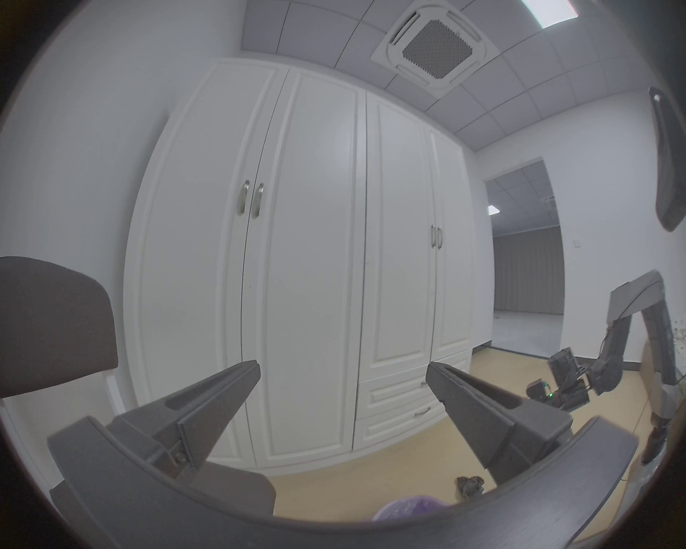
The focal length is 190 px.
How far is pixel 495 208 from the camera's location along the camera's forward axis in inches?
140.27

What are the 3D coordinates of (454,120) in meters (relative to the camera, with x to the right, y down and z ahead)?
(1.484, -2.034, 1.754)

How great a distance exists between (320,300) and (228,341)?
0.31 m

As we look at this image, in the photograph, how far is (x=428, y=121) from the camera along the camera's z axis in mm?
1745

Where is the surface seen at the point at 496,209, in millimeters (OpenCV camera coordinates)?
(3771, -1590, 3552)

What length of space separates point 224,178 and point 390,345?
83.7 centimetres

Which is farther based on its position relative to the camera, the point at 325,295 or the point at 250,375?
the point at 325,295

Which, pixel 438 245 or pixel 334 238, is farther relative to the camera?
pixel 438 245

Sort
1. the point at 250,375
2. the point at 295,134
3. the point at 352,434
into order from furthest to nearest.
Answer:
the point at 352,434 → the point at 295,134 → the point at 250,375

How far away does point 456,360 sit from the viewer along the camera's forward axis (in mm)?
887

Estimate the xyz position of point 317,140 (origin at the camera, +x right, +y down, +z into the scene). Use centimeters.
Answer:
(-9.3, -50.5, 60.0)

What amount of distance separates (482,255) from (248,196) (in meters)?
2.58

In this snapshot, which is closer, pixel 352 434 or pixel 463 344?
pixel 352 434

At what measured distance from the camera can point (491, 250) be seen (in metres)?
2.13

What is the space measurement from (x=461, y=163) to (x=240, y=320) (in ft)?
4.88

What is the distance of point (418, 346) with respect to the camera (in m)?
0.76

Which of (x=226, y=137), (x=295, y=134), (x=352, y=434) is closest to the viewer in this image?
(x=226, y=137)

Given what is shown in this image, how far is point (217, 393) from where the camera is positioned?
0.184 feet

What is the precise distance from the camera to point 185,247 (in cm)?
43.1

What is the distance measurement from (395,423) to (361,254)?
0.79m

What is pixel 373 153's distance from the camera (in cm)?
69.9

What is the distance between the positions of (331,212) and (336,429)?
0.82 metres

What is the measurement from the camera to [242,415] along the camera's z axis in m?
0.47
